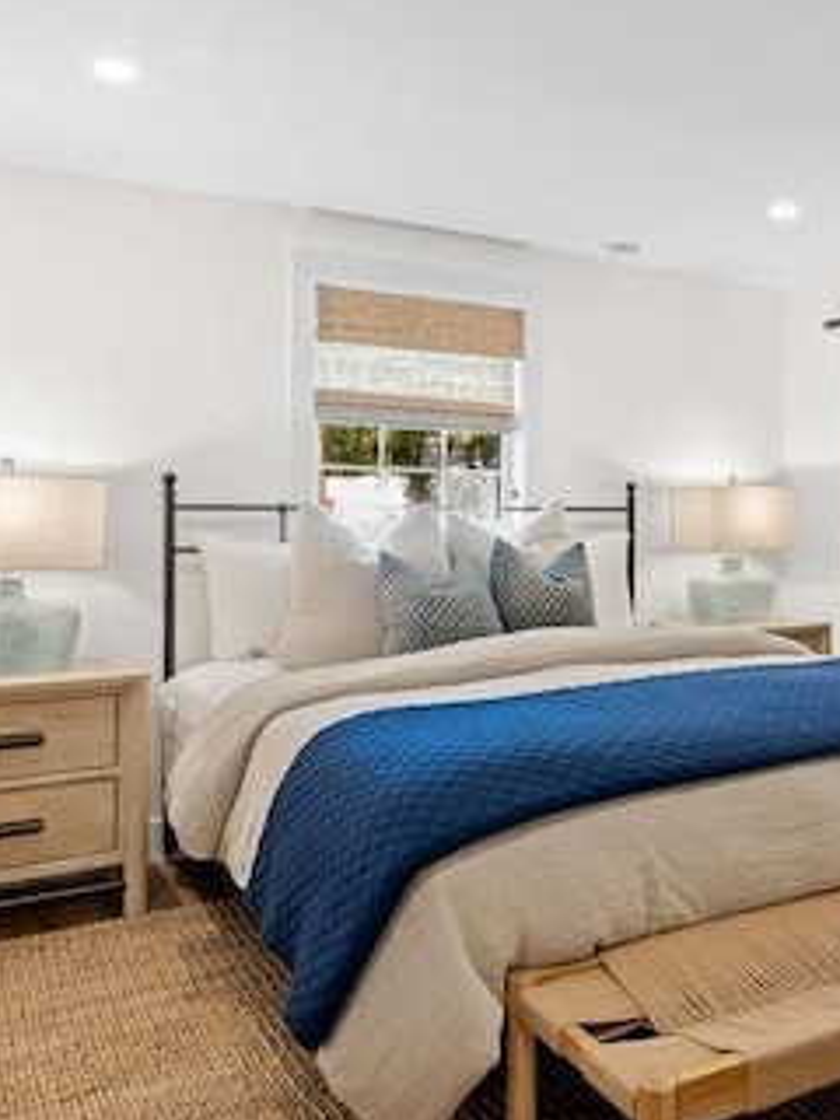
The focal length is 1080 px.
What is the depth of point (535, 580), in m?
3.412
